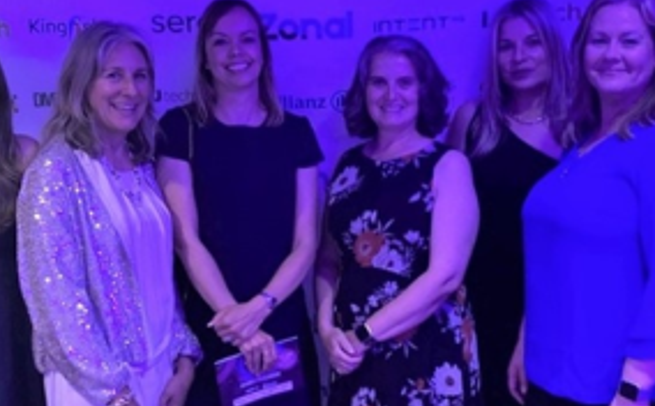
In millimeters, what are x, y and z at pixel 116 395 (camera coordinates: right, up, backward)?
(-458, -418, -2002)

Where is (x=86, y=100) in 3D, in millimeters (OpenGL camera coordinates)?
(-548, 232, -2134)

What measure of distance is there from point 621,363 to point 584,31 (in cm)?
74

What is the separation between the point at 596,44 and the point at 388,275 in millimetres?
725

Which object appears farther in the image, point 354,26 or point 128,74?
point 354,26

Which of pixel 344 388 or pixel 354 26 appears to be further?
pixel 354 26

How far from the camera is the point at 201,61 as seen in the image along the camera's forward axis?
2481 mm

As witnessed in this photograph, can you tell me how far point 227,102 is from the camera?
2469 millimetres

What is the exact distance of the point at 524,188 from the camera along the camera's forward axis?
2.43 meters

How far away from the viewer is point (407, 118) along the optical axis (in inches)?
91.9

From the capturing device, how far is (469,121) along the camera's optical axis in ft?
8.51

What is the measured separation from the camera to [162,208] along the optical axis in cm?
223

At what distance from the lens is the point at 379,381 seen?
2325 millimetres

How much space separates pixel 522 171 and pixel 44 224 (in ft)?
3.94

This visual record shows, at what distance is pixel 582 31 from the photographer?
6.93ft

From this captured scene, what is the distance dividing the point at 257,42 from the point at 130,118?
0.45 metres

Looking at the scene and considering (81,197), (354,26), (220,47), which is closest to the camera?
(81,197)

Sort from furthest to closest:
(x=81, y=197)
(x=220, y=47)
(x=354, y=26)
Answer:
1. (x=354, y=26)
2. (x=220, y=47)
3. (x=81, y=197)

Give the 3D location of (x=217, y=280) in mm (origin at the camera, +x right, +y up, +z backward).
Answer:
(-278, -197, -2359)

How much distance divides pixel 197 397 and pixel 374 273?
569 mm

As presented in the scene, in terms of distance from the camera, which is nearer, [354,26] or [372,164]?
[372,164]

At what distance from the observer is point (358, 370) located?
2.35m

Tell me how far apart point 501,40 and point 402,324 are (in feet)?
2.67
